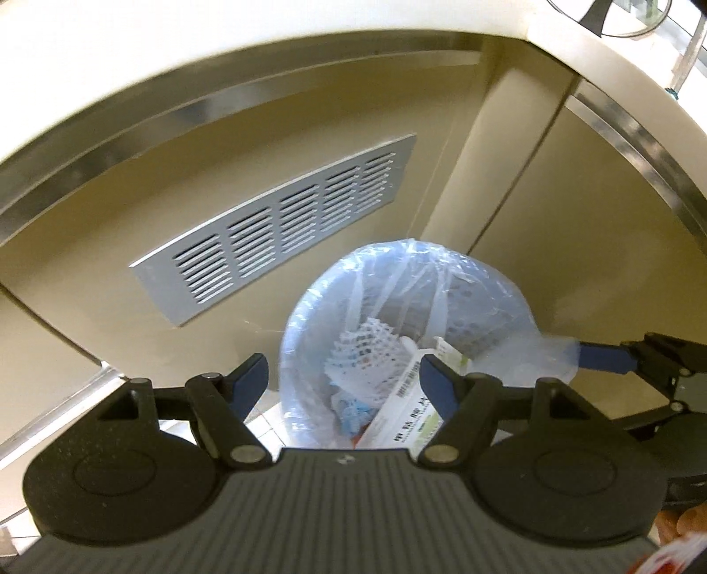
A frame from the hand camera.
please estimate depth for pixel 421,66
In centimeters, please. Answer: 17.7
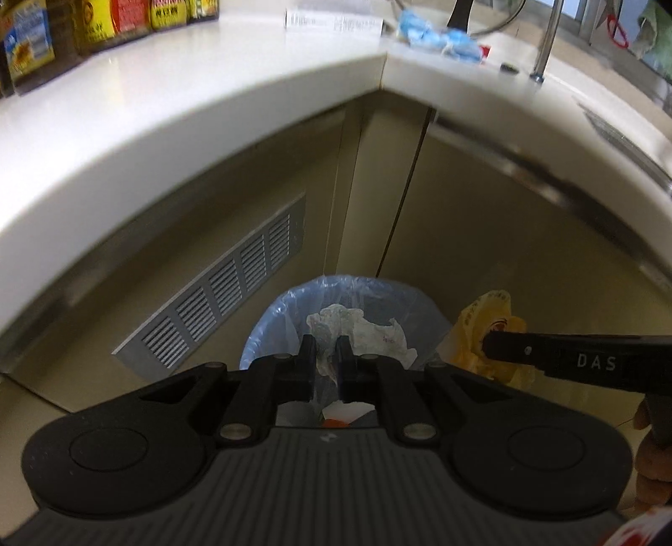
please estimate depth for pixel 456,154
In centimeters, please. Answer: 28.6
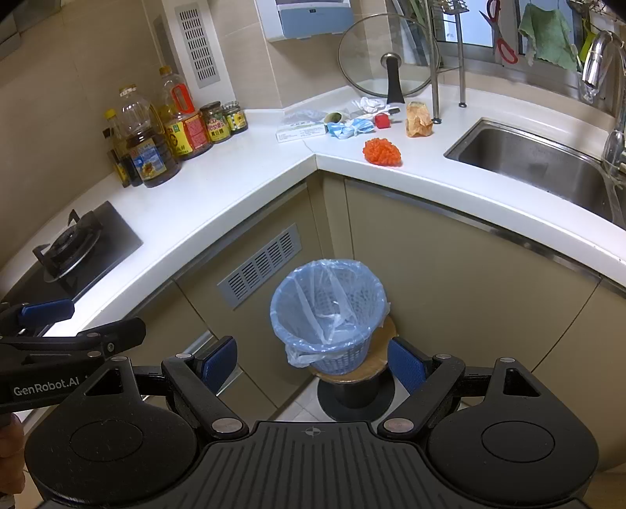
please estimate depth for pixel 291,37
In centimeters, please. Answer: 54.9
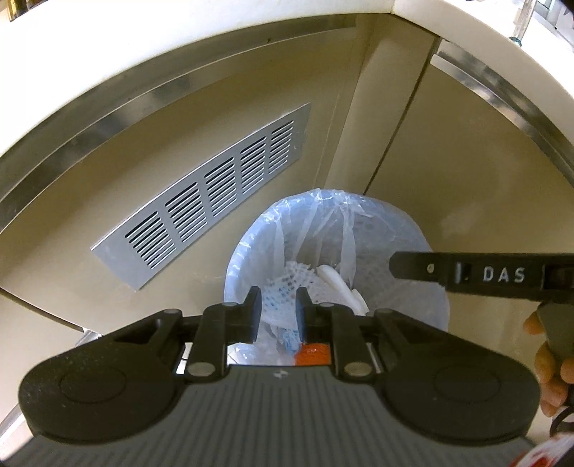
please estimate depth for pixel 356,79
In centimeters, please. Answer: 27.9
